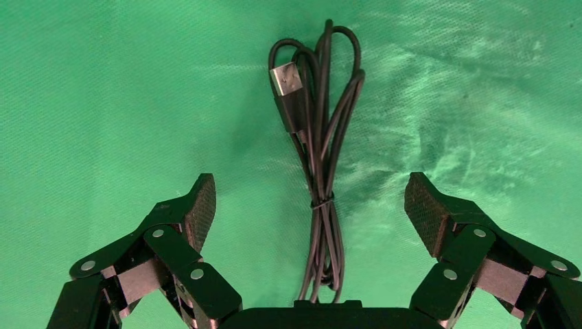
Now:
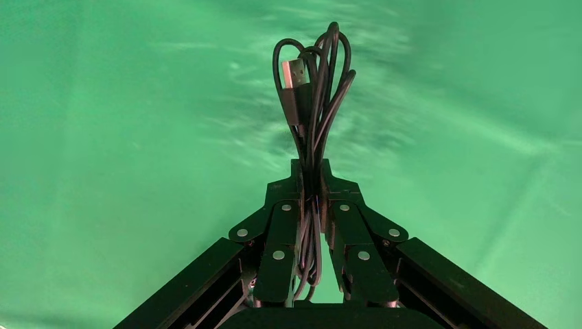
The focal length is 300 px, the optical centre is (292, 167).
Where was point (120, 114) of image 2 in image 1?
[164, 155]
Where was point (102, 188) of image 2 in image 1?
hidden
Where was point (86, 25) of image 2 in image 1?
[123, 49]
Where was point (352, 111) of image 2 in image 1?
[456, 144]
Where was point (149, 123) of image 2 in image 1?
[199, 165]
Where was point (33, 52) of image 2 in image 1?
[63, 84]
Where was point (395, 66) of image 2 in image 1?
[519, 83]
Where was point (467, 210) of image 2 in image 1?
out of view
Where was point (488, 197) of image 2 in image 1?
out of view
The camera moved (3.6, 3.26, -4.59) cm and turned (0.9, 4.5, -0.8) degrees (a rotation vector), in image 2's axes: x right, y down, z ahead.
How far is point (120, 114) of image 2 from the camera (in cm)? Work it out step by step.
Match in image 1: (164, 155)
Lens distortion: small
Corrected for the turn = (164, 155) rotated by (-0.9, -4.5, 0.8) degrees = (135, 157)
Parallax in y = 157 - 114 = 43 px
Pixels from centre = 157 - 167 = -10 px
Depth = (focal length × move down - pixels from centre × move ahead) / parallax = (300 × 3.26 - (-10) × (-4.59)) / 43 = (978 - 45.9) / 43 = 932.1 / 43 = 21.7 cm
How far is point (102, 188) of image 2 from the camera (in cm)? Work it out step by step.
Match in image 1: hidden, so can't triangulate
Depth ≈ 22.7 cm
